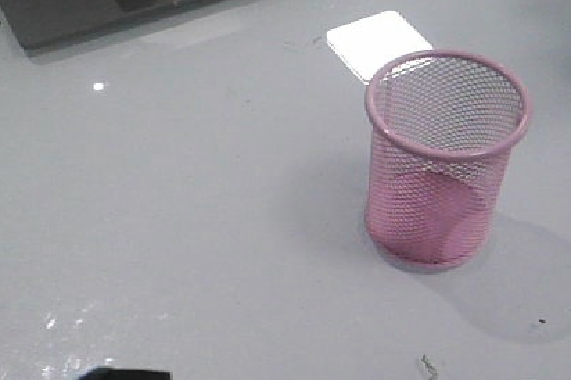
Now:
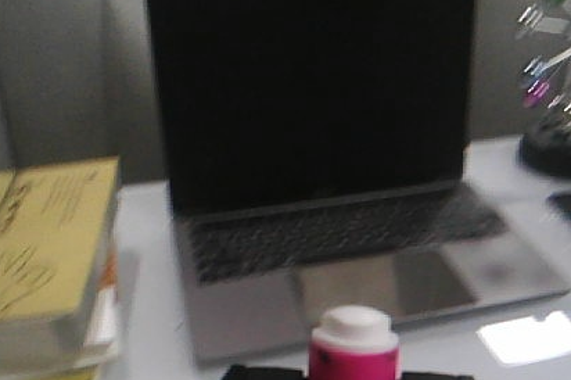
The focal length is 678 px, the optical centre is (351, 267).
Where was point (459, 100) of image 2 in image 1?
out of view
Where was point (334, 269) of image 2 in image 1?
out of view
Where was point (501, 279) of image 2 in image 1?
out of view
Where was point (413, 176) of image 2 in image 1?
out of view
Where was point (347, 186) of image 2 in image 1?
out of view
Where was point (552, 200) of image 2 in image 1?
out of view
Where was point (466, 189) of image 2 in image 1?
out of view
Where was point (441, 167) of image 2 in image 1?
out of view
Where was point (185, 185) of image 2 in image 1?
out of view
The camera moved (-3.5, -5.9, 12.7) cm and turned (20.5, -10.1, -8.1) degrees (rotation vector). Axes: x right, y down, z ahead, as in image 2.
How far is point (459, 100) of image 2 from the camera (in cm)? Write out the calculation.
Match in image 1: out of view, so can't triangulate
Estimated depth ≈ 67.2 cm
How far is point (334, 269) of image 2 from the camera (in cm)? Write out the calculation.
Match in image 1: out of view, so can't triangulate
Estimated depth ≈ 56.1 cm
